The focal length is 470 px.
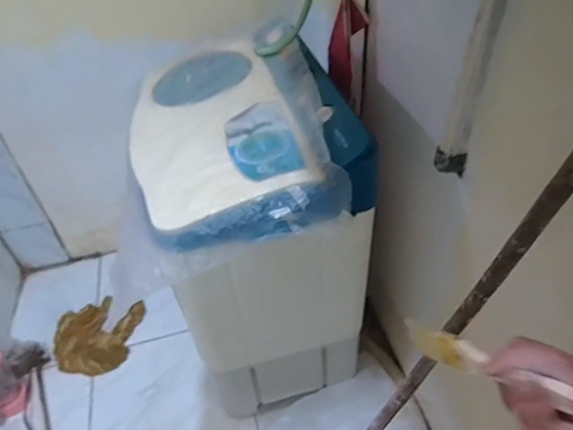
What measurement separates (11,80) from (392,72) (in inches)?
48.23

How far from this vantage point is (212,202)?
882mm

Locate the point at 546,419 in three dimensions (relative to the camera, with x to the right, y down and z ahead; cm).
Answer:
(16.1, 12.6, 28.5)

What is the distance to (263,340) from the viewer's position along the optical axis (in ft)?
3.950

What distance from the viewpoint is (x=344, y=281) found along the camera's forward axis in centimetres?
114.5

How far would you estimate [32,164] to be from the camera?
5.550 feet

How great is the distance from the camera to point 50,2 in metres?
1.455

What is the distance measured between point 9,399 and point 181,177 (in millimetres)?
1092

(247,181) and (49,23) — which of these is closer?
(247,181)

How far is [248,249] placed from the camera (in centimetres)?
89.4

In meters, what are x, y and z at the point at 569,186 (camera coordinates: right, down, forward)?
(0.298, -0.030, 0.485)

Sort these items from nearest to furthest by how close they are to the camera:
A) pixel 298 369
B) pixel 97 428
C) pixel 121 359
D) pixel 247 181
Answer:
pixel 247 181 → pixel 298 369 → pixel 97 428 → pixel 121 359

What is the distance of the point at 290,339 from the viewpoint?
1.243 metres

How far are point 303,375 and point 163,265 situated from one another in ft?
2.208

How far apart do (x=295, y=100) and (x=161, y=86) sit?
0.404 metres

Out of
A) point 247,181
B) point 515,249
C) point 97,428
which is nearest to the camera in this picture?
point 515,249

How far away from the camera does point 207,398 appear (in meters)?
1.460

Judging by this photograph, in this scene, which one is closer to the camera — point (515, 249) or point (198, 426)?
point (515, 249)

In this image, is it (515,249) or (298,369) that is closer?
(515,249)

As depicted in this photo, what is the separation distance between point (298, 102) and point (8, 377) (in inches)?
49.13

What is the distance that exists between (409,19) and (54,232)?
5.113ft

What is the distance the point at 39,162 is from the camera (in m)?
1.700

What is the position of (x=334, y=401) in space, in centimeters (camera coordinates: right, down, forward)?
(14.1, 54.0, 135.4)
